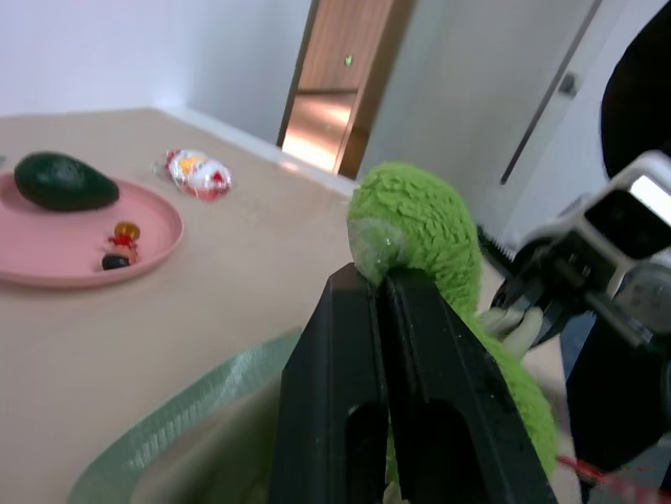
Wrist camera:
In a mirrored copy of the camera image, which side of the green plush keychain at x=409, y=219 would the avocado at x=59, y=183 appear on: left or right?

Right

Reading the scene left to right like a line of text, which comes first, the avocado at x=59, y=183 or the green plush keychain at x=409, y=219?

The avocado

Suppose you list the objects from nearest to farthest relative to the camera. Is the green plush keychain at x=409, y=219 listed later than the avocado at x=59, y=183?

No

